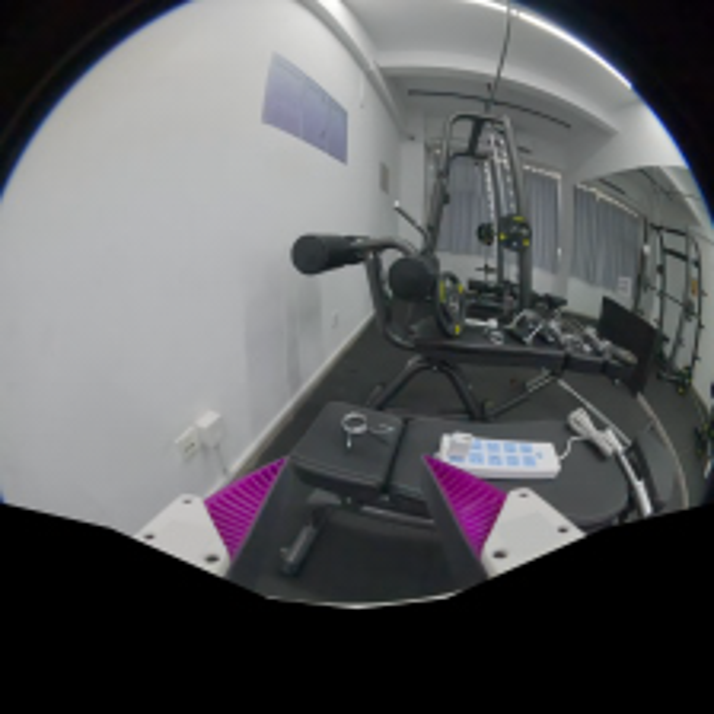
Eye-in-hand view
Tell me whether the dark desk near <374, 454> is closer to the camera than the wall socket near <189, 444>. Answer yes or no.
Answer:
Yes.
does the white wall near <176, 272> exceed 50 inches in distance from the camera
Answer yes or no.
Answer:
No.
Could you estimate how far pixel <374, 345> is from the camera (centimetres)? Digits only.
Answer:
236.6
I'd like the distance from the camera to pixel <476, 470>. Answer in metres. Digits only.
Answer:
0.515
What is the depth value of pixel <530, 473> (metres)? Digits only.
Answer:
0.484
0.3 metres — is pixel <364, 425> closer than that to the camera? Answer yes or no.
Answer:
No.
